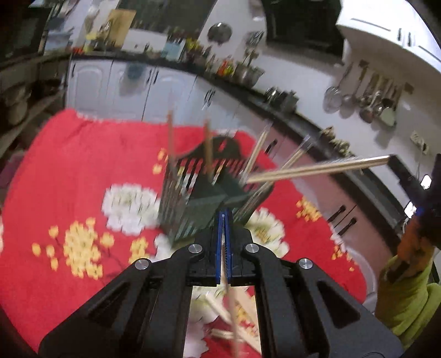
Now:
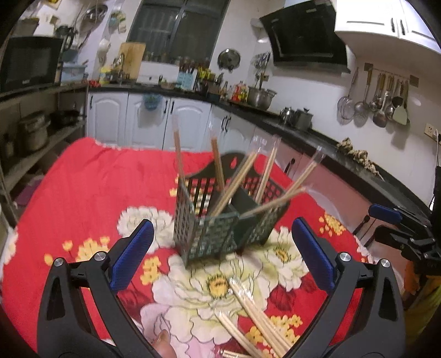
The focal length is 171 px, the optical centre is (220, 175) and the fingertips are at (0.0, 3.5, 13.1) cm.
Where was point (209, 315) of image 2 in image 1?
[197, 294]
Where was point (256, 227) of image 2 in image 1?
[240, 209]
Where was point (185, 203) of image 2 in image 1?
[174, 185]
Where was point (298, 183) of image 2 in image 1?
[282, 169]
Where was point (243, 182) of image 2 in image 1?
[229, 164]
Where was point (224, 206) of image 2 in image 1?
[210, 187]
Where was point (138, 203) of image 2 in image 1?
[122, 180]
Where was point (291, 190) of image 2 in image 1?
[275, 175]
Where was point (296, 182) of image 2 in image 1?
[281, 168]
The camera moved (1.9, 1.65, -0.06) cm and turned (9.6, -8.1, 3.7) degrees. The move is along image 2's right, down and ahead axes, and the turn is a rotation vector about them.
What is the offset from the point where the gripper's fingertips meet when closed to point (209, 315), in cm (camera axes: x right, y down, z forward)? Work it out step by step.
Same point in image 1: (197, 294)
Lens distortion: too large to triangulate
Depth ≈ 16.7 cm
Right of the camera ≈ -1.4 cm
Down from the camera ≈ 18.4 cm
Offset = (right, down, depth) - fingertips = (-1.4, 18.4, 16.7) - (0.0, 3.5, 13.1) = (-1.4, 14.9, 3.6) cm
If I closed now, would that point be between the fingertips? no
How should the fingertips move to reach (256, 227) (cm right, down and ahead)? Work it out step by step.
Same point in image 1: (240, 209)
Lens distortion: too large to triangulate
Depth ≈ 26.8 cm
Right of the camera ≈ 6.0 cm
Down from the camera ≈ 8.7 cm
Offset = (right, down, depth) - fingertips = (6.0, 8.7, 26.8) - (0.0, 3.5, 13.1) = (6.0, 5.2, 13.7) cm
If I closed now, would that point be between the fingertips? no
